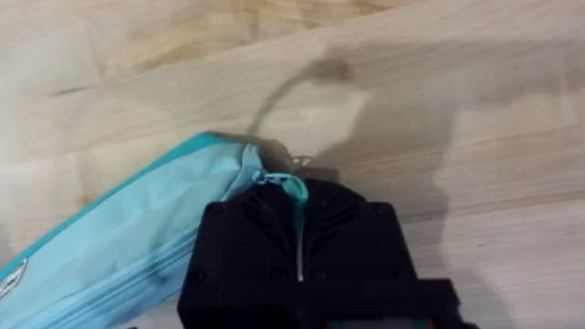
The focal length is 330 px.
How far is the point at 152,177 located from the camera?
0.210 meters

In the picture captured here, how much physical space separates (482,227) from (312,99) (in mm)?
138

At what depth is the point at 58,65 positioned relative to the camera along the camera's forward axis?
247mm

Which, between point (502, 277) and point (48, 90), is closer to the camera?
point (502, 277)

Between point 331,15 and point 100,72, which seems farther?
point 100,72

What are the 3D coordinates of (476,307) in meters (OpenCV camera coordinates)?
(0.120, 0.099, 0.223)

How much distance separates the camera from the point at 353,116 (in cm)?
22.0

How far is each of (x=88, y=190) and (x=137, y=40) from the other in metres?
0.120

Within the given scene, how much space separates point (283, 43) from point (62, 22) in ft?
0.538

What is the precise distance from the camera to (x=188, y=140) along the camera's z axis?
0.758 ft

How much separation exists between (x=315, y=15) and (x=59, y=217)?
0.247 meters

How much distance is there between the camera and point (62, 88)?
0.815 ft

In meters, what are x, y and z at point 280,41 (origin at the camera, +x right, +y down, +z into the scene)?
(-0.011, -0.078, 0.220)

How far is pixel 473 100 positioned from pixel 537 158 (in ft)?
0.175

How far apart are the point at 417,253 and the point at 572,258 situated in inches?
3.70

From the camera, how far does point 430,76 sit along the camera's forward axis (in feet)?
0.687

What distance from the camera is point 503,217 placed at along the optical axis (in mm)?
214

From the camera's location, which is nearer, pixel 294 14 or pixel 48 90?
pixel 294 14

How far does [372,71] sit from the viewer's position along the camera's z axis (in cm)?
21.4

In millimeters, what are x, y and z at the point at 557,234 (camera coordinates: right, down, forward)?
(164, 47, 210)

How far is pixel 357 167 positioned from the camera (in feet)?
0.733
